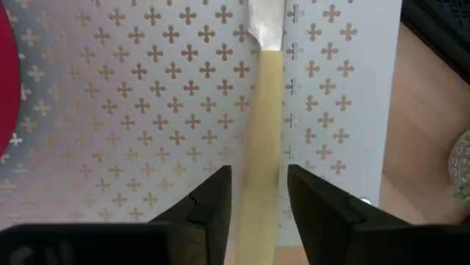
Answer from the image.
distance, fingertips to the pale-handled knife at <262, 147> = 1.5 centimeters
